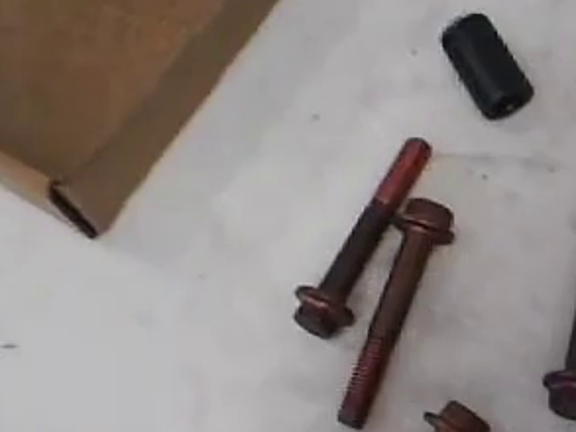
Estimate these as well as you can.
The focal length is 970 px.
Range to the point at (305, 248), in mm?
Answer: ~317 mm.
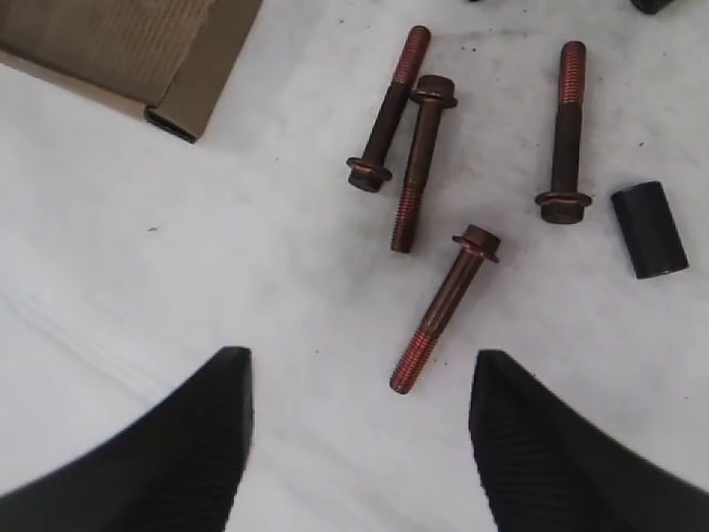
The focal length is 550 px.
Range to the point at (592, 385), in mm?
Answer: ~211 mm.
